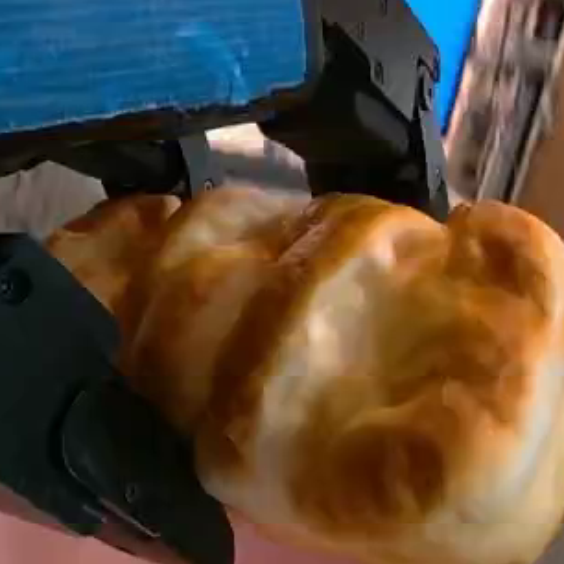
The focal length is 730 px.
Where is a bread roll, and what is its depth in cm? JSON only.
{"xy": [364, 375], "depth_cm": 9.0}
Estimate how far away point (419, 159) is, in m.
0.135
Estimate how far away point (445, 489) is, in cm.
7.9
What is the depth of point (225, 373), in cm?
9.3
